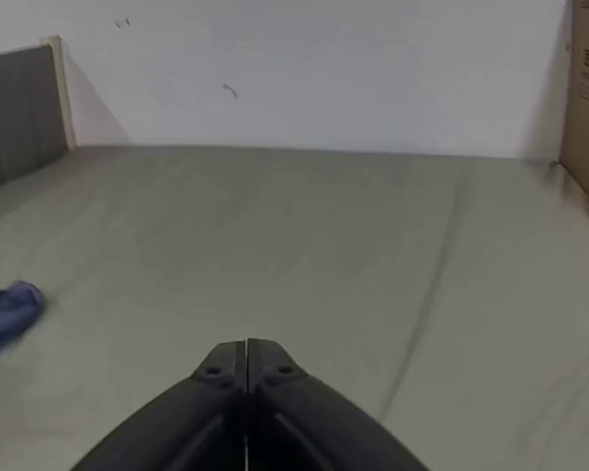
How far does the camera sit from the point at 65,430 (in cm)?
37.5

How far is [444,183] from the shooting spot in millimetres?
932

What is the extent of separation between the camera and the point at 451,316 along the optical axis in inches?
21.16

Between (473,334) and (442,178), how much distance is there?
1.740 ft

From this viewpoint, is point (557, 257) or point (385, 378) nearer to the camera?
point (385, 378)

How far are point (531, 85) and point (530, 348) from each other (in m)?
0.805

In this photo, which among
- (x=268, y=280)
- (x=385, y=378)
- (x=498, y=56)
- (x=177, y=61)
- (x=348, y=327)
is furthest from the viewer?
(x=177, y=61)

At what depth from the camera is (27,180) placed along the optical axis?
1.029 meters

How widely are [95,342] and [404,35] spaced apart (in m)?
0.972

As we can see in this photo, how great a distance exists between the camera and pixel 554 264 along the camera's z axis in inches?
24.66

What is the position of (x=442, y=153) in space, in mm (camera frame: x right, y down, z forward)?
(405, -212, 1127)

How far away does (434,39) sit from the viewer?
0.993 m

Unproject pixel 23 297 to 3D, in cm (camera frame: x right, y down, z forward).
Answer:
(-37.5, 10.0, 53.0)

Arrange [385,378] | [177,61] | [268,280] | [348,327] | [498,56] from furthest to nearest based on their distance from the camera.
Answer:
1. [177,61]
2. [498,56]
3. [268,280]
4. [348,327]
5. [385,378]

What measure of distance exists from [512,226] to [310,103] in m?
0.632

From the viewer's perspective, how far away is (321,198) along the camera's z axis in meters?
0.877

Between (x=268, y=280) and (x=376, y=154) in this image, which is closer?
(x=268, y=280)

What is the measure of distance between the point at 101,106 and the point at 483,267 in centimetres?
120.1

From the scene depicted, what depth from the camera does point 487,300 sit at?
564 mm

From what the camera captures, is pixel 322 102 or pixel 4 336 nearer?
pixel 4 336

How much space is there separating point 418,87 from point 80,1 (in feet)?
3.448

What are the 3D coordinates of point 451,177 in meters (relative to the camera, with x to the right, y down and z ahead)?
(0.364, -0.123, 0.959)

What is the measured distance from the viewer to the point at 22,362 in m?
0.452
